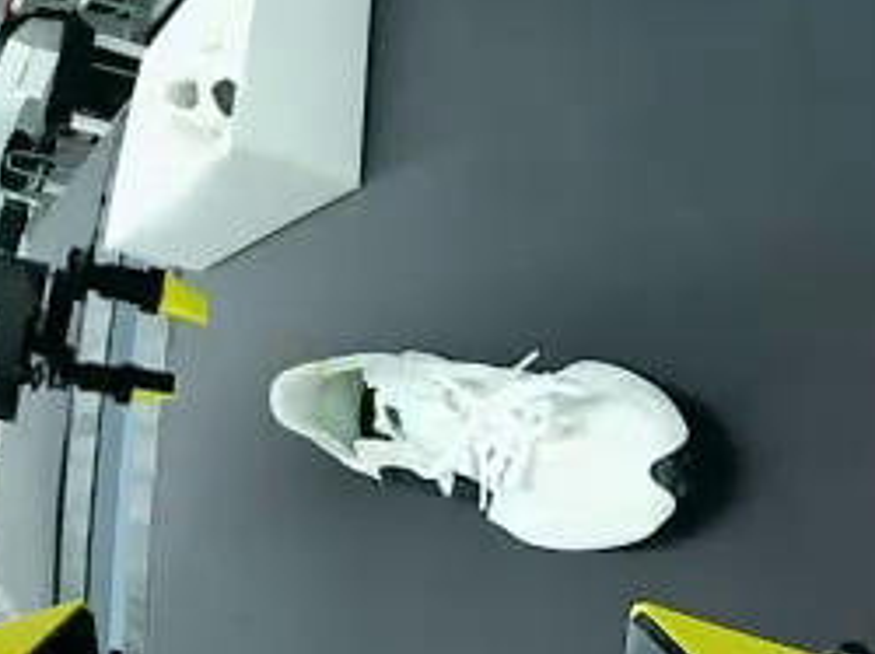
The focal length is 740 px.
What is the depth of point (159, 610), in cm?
95.8
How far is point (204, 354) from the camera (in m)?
0.935
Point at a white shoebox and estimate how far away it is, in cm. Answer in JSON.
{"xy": [267, 40], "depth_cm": 64.1}
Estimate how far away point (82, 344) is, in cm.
153.5
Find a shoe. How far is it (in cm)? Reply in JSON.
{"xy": [579, 452], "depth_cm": 37.9}
